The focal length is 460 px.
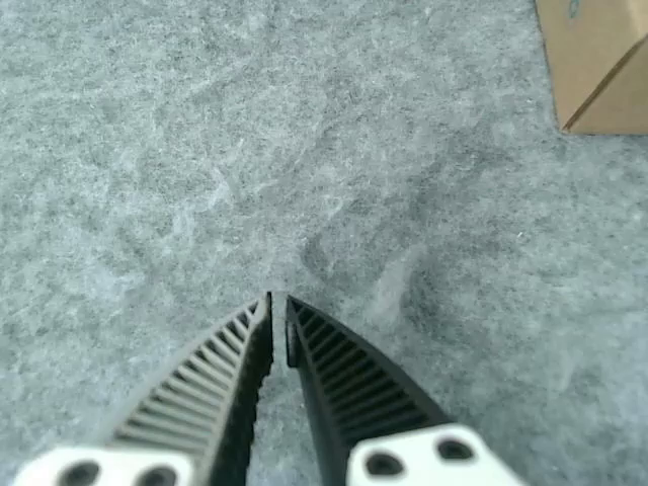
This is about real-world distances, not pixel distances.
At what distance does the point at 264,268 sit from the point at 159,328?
4.0 centimetres

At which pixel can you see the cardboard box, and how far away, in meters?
(596, 61), 0.147 meters

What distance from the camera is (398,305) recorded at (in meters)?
0.152

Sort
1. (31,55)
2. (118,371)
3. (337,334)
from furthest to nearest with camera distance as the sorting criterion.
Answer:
(31,55) > (118,371) > (337,334)

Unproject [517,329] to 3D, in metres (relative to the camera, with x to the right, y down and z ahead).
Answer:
(0.063, 0.027, 0.149)

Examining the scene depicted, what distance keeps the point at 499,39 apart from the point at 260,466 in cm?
18.3

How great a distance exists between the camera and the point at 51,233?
0.545 ft

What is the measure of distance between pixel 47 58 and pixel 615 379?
244 millimetres

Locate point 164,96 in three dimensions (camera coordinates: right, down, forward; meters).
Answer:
(-0.063, -0.060, 0.184)

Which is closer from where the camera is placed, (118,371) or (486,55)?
(118,371)

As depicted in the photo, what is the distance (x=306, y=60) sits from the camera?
0.619ft

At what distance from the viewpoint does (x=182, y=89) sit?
0.606 ft

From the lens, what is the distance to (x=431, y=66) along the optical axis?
0.185 m

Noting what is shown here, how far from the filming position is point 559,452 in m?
0.136

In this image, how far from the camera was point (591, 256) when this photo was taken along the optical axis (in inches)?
6.17

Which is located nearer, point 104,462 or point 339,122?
point 104,462

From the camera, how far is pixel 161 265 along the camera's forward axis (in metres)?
0.160

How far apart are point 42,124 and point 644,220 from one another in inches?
8.97
